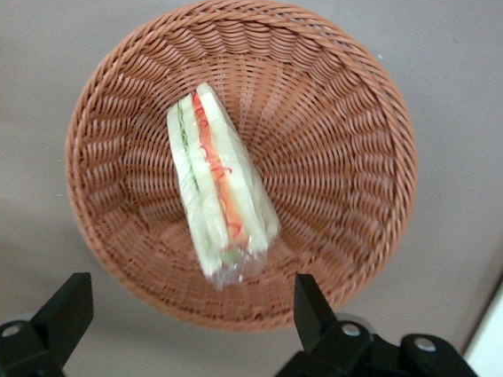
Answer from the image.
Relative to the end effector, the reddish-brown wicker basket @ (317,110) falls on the right.
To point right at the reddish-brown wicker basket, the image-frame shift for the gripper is up.
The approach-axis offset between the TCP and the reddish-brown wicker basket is 16 centimeters.
